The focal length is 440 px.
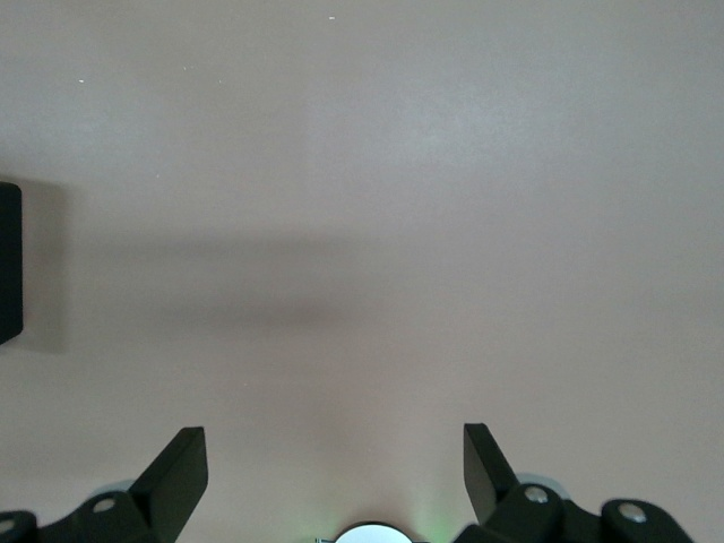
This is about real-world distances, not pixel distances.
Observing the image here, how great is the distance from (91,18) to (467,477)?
68.8cm

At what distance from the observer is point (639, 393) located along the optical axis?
2.107ft

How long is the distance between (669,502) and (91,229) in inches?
37.94

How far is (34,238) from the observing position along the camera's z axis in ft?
2.028

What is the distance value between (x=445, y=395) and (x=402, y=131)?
38.3 cm

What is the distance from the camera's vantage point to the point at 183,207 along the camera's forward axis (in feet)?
1.983

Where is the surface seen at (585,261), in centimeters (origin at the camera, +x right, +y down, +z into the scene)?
(30.6, -1.6, 60.4)

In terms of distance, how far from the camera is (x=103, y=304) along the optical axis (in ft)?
2.095

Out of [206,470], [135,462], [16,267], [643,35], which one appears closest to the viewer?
[206,470]

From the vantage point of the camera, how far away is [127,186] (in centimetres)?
60.1

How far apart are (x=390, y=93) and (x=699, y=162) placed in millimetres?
416

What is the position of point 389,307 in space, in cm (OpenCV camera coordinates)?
(3.5, 4.8, 62.6)

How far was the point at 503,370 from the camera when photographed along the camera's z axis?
64.1 centimetres

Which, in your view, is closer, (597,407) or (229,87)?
(229,87)

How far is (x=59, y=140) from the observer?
59.0cm

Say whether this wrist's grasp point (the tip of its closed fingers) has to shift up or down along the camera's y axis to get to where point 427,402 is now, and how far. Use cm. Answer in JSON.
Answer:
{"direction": "down", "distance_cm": 13.3}

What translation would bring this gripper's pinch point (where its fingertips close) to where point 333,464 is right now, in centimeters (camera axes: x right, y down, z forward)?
(-3.9, 24.0, 52.0)

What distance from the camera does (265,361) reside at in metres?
0.650

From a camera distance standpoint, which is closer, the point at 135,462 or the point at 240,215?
the point at 240,215

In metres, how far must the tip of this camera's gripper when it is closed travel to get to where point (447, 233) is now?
0.469

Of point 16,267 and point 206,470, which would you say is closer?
point 206,470

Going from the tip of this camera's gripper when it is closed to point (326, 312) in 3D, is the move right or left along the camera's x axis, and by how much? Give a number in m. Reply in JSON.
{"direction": "left", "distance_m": 0.044}

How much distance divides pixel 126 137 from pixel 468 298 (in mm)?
519

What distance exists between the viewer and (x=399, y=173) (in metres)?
0.586

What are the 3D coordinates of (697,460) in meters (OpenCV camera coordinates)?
(0.508, 0.287, 0.662)

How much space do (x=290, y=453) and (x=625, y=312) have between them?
539mm

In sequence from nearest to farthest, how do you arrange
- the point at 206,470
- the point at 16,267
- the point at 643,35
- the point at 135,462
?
the point at 206,470
the point at 643,35
the point at 16,267
the point at 135,462
